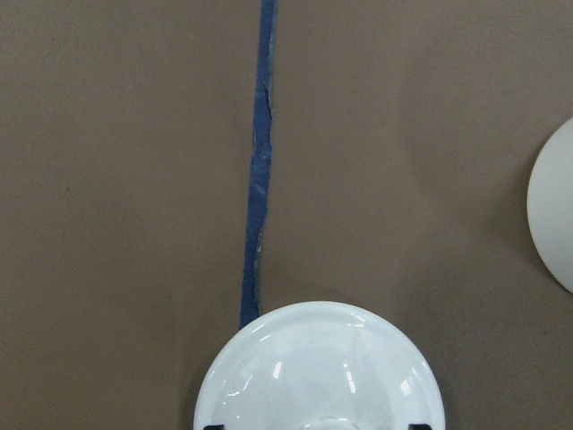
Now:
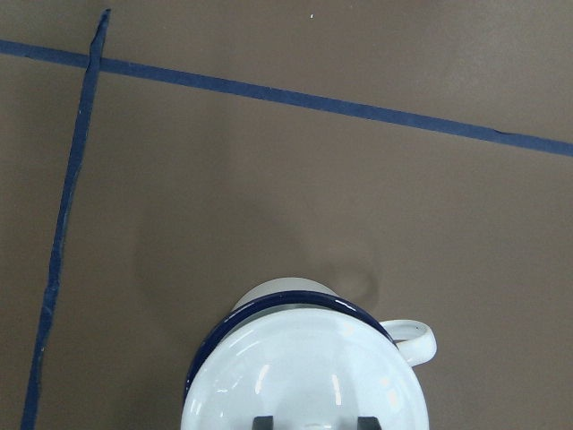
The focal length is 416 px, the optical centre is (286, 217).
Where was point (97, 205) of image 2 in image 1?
[315, 24]
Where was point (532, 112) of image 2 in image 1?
out of view
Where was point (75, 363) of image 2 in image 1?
[309, 265]
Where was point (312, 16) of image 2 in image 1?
out of view
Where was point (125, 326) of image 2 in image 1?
[378, 201]
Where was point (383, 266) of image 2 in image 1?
out of view
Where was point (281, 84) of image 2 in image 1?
out of view
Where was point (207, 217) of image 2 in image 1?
[478, 28]
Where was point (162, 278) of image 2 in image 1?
[423, 124]
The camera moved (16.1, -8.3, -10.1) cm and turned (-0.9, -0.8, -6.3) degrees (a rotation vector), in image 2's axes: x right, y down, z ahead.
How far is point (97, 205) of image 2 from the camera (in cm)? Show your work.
In image 1: (315, 24)
Lens distortion: small
Without the rotation = (315, 24) rotated by (0.9, 0.8, 6.3) degrees = (343, 20)
Disparity in x = 343 - 97 = 246 px
Pixels from centre = 343 - 286 = 57 px
Depth = (focal length * move right - pixels from centre * move ahead) / disparity = (416 * 16.1 - 57 * (-10.1)) / 246 = (6697.6 - (-575.7)) / 246 = 7273.3 / 246 = 29.6 cm
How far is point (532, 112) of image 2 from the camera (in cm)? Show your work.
In image 1: out of view, so can't triangulate
Depth ~ 30.4 cm
